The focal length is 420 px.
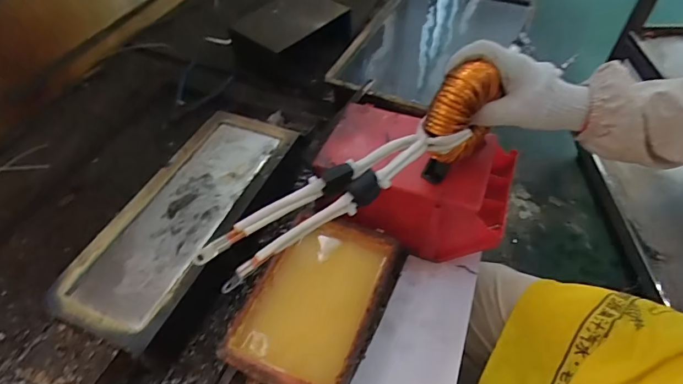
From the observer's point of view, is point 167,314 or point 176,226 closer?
point 167,314

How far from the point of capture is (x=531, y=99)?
1.379 feet

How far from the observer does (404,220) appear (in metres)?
0.513

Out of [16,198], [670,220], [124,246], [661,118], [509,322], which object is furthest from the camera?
[670,220]

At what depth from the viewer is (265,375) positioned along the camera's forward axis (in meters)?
0.407

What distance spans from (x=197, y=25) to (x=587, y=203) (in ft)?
5.027

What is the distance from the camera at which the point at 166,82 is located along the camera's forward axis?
808mm

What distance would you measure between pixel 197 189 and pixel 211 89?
35.8 centimetres

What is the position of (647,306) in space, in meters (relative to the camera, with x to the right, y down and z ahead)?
(0.362, 0.136, 0.502)

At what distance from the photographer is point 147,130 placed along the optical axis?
0.726 metres

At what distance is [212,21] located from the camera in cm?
103.0

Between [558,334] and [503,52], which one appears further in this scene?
[558,334]

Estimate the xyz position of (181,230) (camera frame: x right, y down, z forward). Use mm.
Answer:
(-189, 46, 501)

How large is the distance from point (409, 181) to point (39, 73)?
0.779 m

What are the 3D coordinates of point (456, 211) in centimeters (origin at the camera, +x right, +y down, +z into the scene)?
(12.8, 2.2, 47.5)

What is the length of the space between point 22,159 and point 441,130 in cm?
72.0

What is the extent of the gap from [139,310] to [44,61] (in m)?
0.675

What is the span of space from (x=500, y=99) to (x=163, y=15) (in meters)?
1.007

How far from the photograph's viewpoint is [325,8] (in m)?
0.938

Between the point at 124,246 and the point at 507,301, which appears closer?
the point at 124,246

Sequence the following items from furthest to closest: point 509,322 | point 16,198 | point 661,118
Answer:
point 16,198, point 509,322, point 661,118

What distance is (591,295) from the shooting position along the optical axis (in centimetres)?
53.4

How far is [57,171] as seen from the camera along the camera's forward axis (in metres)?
0.701
